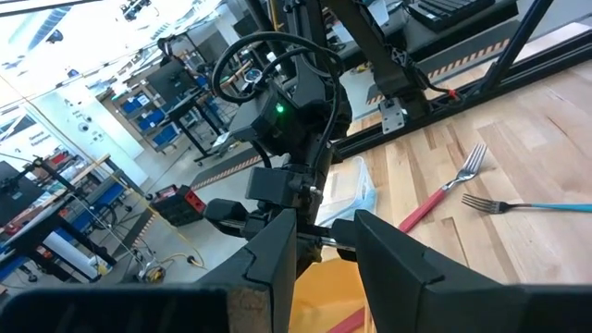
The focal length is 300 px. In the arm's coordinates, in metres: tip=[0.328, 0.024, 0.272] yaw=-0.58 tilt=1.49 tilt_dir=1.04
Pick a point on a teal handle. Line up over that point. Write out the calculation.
Teal handle: pixel (566, 206)
Spot straight below the gripper: below the picture
Gap right in the picture ≈ 0.196 m
Gap up in the picture ≈ 0.205 m
Picture right, in the arm's axes = (cos(yaw), sin(yaw)) = (cos(-0.58), sin(-0.58)) = (0.836, -0.548)
Picture up, in the arm's axes = (-sin(yaw), cos(yaw)) = (0.548, 0.836)
Move = gap right · picture right + gap up · picture up = 0.196 · (0.836, -0.548) + 0.205 · (0.548, 0.836) = (0.276, 0.064) m
Goal = tip + move = (0.328, 0.024) + (0.276, 0.064) = (0.604, 0.088) m
Length of the move = √(0.276² + 0.064²) = 0.283 m
Lined up before the move (within 0.02 m)? 0.283 ≥ 0.02, so no
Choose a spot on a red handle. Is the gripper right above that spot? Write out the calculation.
Red handle: pixel (412, 220)
Spot straight below the gripper: below the picture
Gap right in the picture ≈ 0.035 m
Gap up in the picture ≈ 0.290 m
Picture right, in the arm's axes = (cos(yaw), sin(yaw)) = (cos(-0.58), sin(-0.58)) = (0.836, -0.548)
Picture up, in the arm's axes = (-sin(yaw), cos(yaw)) = (0.548, 0.836)
Move = gap right · picture right + gap up · picture up = 0.035 · (0.836, -0.548) + 0.290 · (0.548, 0.836) = (0.188, 0.223) m
Goal = tip + move = (0.328, 0.024) + (0.188, 0.223) = (0.516, 0.247) m
Length of the move = √(0.188² + 0.223²) = 0.292 m
Lined up (within 0.02 m)? 0.292 ≥ 0.02, so no
